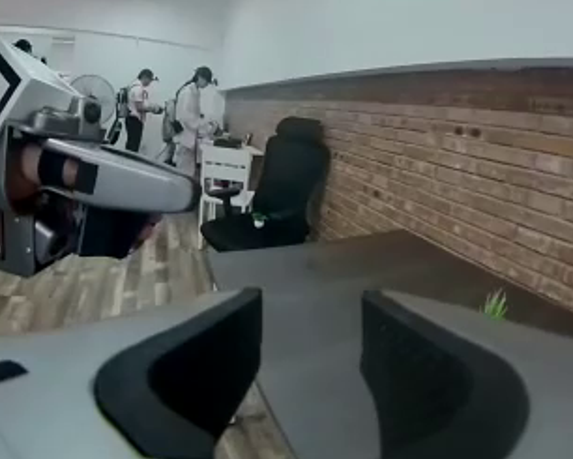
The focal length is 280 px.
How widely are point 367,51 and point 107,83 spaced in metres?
4.517

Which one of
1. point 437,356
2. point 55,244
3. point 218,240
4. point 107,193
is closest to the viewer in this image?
point 437,356

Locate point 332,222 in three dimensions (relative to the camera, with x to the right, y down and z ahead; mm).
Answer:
(277, -40, 1713)

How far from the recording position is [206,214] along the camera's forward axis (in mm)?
2365

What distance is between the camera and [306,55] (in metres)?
1.570

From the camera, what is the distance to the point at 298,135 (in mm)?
1744

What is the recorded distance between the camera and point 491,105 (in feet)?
2.400

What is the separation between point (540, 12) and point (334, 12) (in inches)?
45.33

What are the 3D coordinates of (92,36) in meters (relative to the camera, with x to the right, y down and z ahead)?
(-3.335, -2.932, 3.457)

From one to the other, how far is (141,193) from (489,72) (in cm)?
105.9

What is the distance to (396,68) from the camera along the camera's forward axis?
0.974 meters

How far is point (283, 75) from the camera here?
190.1 cm

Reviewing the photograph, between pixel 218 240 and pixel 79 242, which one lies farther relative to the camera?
pixel 218 240

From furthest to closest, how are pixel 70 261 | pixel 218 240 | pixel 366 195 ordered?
pixel 70 261, pixel 218 240, pixel 366 195

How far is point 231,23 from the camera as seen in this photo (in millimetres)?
3677

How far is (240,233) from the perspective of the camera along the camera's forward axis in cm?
174.3

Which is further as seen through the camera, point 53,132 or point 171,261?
point 171,261

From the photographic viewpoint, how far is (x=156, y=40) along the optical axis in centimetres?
374.3

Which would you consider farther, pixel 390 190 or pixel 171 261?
pixel 171 261

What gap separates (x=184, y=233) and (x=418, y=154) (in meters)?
2.152

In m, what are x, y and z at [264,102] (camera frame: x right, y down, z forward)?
(-0.243, -1.313, 2.728)

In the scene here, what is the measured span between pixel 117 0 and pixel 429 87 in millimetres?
5153

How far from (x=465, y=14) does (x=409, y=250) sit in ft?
2.730
